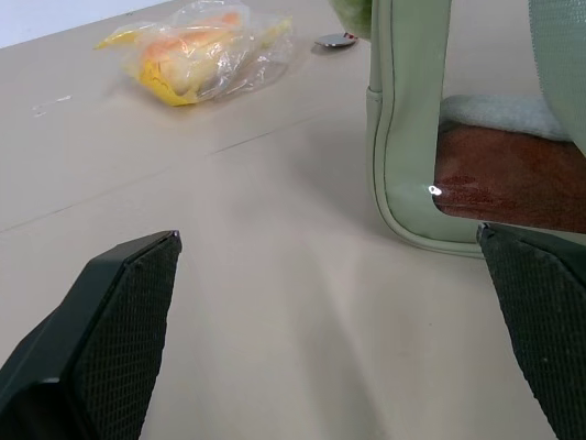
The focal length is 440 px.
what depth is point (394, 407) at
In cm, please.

About 15.3 centimetres

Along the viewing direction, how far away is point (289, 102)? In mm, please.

About 323 millimetres

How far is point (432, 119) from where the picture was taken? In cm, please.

About 17.4 centimetres

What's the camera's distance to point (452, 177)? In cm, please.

About 20.4 centimetres

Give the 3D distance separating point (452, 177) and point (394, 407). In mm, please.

About 108 millimetres

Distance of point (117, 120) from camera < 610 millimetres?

Yes

